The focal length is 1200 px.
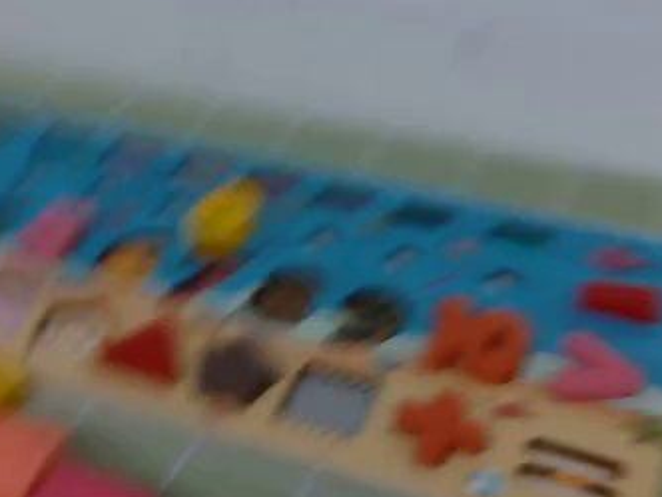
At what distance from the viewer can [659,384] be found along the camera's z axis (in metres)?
0.467

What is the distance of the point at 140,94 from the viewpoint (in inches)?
23.42

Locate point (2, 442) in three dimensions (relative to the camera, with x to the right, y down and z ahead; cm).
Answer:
(-11.3, 6.7, 40.9)

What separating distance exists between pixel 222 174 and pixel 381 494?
0.180 meters

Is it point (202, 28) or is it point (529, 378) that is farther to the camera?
point (202, 28)

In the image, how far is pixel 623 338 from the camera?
48.2 cm

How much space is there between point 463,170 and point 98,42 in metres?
0.234

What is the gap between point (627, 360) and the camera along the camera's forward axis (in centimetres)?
47.4

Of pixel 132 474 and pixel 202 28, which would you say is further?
pixel 202 28

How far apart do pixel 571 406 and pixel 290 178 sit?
0.526 ft

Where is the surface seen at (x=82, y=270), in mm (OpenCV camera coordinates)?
(-104, 9, 500)

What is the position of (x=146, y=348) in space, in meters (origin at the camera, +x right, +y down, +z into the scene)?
(-0.071, 0.039, 0.461)

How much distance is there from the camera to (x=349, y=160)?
0.550 meters

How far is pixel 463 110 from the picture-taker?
603 millimetres

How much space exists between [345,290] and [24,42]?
283 mm

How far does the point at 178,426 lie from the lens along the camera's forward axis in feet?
1.448

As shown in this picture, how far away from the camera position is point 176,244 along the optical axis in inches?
20.19

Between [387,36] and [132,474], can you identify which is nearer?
[132,474]

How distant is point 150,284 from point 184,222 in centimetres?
3.8

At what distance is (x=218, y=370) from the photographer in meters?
0.455

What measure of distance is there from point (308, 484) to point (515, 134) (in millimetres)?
233
